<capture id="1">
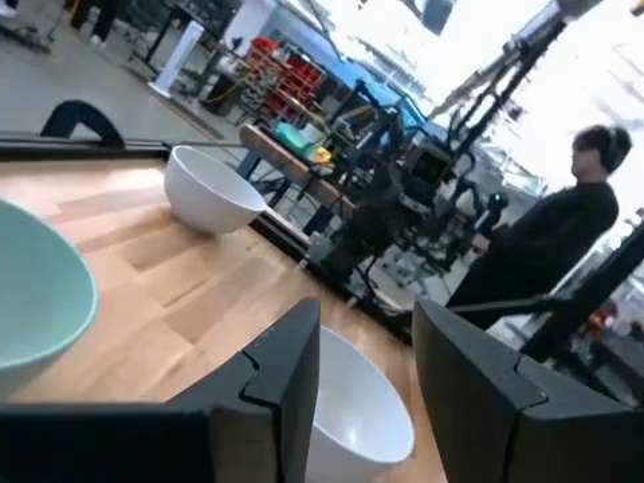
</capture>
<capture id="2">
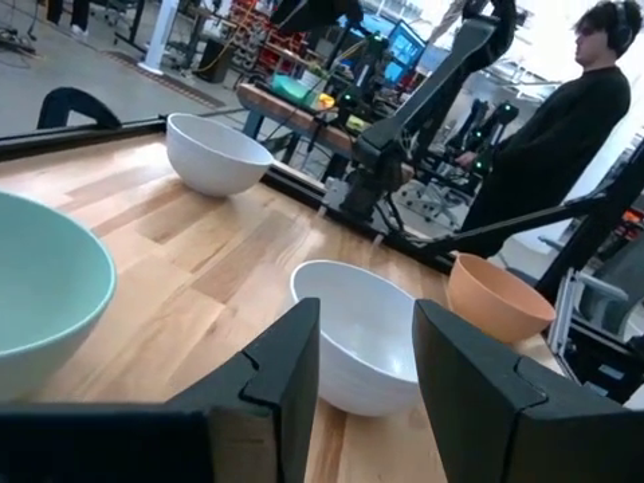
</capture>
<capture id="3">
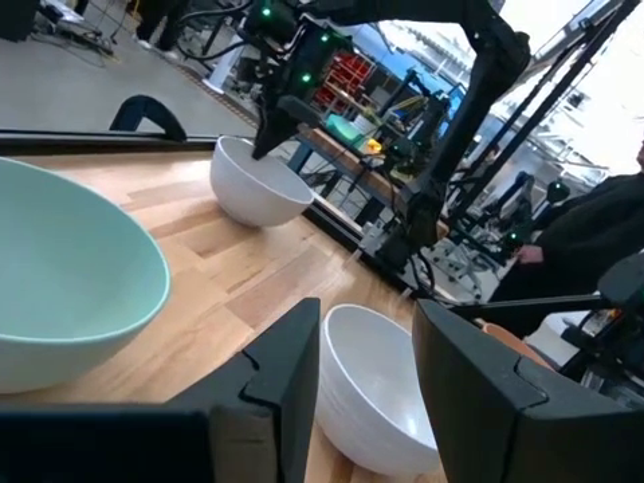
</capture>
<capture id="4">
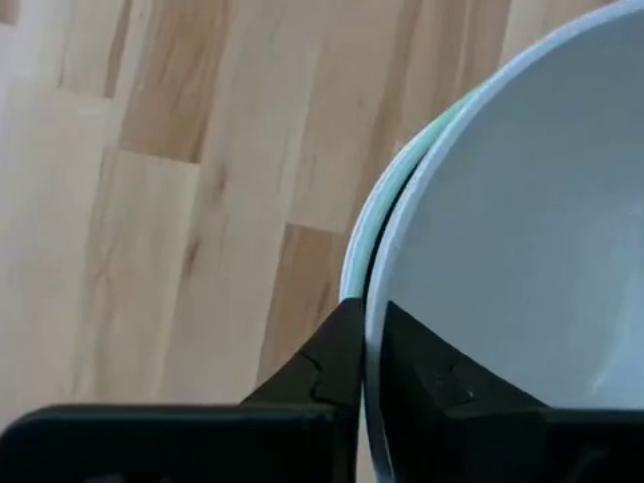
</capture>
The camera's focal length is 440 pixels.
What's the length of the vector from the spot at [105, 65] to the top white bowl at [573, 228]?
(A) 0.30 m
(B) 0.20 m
(B)

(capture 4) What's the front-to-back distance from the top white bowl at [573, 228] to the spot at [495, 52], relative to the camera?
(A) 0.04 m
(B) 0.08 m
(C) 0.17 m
(B)

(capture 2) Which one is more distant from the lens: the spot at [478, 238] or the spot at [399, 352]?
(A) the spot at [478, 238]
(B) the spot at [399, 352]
(A)

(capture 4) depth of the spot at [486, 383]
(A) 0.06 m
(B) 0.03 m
(A)

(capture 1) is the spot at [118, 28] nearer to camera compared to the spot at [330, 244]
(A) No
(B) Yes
(A)

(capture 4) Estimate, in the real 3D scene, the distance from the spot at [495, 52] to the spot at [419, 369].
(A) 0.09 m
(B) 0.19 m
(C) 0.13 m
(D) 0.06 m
(B)

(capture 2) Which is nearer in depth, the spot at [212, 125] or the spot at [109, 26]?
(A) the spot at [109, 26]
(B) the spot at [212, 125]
(B)

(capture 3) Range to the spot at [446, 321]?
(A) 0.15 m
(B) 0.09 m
(B)

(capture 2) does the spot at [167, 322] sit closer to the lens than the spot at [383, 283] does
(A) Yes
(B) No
(A)

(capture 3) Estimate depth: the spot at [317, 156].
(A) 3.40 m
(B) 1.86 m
(B)

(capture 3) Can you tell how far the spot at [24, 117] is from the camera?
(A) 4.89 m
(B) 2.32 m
(B)

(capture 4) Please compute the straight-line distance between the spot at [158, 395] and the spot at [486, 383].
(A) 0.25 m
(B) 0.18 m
(B)

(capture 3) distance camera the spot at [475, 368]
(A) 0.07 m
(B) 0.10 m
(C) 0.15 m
(A)

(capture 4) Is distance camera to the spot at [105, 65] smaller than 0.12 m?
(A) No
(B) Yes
(A)

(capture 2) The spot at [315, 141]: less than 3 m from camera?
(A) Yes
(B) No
(A)

